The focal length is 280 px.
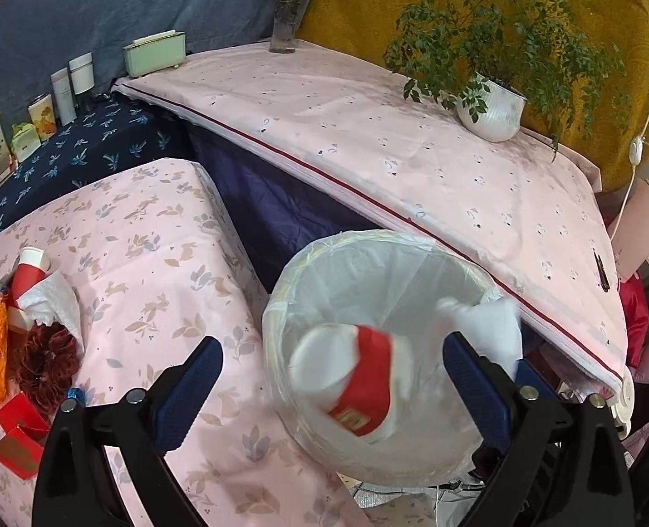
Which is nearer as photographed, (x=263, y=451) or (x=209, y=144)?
(x=263, y=451)

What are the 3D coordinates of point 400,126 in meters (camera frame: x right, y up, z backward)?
(0.138, 0.251, -0.455)

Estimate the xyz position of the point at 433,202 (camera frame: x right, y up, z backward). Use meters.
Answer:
(0.131, 0.072, -0.312)

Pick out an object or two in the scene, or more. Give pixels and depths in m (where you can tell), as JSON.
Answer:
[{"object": "lined bin", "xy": [284, 287], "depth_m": 0.243}, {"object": "bench", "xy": [148, 242], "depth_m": 0.265}, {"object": "white bin liner", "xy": [375, 278], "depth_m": 0.350}, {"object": "red-and-white paper cup", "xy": [352, 387]}]

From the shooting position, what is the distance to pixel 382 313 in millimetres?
399

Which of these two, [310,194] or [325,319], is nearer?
[325,319]

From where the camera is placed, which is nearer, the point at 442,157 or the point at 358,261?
the point at 358,261

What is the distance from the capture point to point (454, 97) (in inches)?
18.77

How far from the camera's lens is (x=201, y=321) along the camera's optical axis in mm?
223

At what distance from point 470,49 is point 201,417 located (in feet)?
2.426

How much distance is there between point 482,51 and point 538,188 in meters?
0.324

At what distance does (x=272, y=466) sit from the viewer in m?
0.163

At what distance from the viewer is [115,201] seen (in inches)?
11.84

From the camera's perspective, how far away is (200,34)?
2.250 ft

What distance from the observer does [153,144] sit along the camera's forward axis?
591mm

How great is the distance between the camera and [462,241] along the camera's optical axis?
0.934 ft

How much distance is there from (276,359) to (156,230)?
203mm

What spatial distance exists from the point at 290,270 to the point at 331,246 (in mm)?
51
